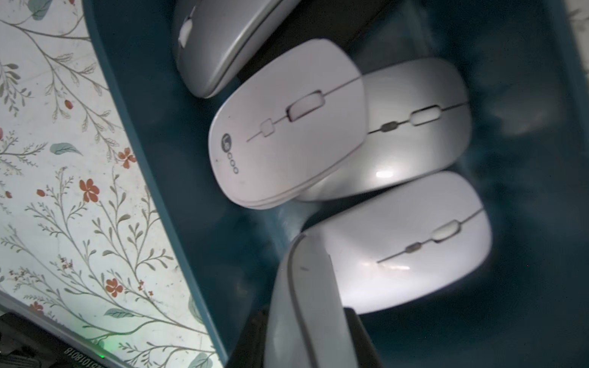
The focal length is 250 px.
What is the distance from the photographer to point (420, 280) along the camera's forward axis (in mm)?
133

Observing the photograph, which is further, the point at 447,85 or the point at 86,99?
the point at 86,99

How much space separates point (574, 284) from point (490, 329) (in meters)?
0.042

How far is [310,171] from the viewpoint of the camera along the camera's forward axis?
112 millimetres

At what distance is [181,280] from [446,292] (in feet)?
0.608

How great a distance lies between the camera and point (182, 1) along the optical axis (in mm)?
129

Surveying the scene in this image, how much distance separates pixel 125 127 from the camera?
0.373 ft

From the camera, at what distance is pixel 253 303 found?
14.8 centimetres

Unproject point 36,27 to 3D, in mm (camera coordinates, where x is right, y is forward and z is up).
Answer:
(-195, 194, 111)

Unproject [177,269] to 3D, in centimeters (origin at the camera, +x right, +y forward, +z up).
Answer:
(-9.0, 20.0, -6.2)

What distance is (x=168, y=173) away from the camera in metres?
0.123

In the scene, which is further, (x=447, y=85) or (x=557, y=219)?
(x=447, y=85)

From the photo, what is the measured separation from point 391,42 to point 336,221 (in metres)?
0.100

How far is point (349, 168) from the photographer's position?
0.133m

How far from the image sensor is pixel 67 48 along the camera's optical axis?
0.191m

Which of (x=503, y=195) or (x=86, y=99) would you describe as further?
(x=86, y=99)

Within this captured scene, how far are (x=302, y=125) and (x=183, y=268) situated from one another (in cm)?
8.1

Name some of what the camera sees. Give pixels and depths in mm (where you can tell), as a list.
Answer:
- mouse (306,305)
- crowded storage box (585,226): 90 mm
